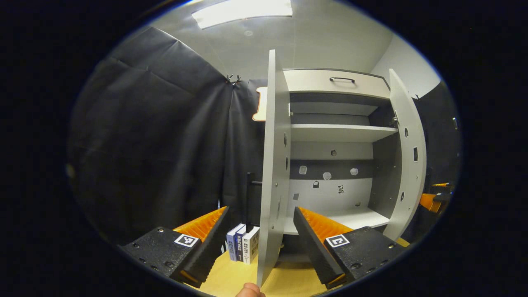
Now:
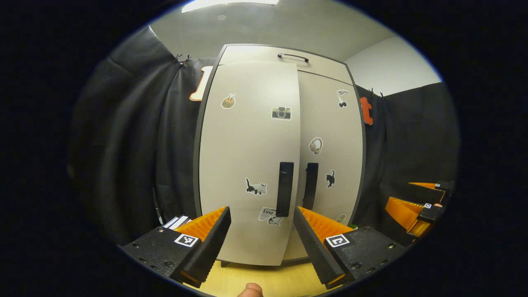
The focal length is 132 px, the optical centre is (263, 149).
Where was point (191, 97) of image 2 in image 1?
[254, 118]
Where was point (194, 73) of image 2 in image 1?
[250, 94]
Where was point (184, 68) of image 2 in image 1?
[238, 88]
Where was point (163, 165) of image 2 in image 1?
[231, 179]
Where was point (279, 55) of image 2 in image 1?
[330, 79]
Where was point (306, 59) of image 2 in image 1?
[352, 80]
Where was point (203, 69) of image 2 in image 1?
[259, 90]
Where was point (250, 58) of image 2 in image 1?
[309, 84]
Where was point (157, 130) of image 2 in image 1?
[224, 147]
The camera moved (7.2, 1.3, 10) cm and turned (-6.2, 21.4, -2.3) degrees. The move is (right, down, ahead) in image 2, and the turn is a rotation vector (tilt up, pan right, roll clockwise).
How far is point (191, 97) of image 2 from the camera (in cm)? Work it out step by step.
Same point in image 1: (254, 118)
Lens distortion: too large to triangulate
Estimated depth ≈ 62.3 cm
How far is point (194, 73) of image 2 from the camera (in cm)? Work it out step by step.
Same point in image 1: (250, 94)
Lens distortion: too large to triangulate
Estimated depth ≈ 64.6 cm
